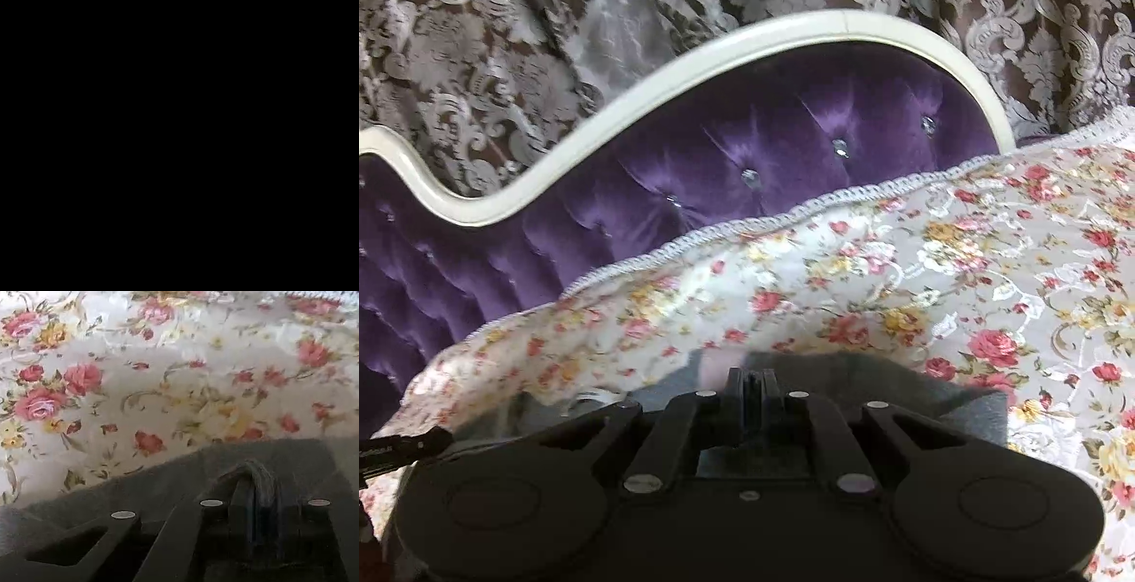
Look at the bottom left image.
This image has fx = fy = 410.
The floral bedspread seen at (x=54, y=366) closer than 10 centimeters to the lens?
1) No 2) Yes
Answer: 1)
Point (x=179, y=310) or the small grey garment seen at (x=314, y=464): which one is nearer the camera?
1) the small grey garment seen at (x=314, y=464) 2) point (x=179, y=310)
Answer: 1)
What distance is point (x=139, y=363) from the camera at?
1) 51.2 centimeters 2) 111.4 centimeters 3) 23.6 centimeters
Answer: 3)
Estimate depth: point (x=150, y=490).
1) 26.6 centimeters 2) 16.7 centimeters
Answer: 2)
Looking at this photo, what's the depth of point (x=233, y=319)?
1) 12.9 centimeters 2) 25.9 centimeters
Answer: 2)
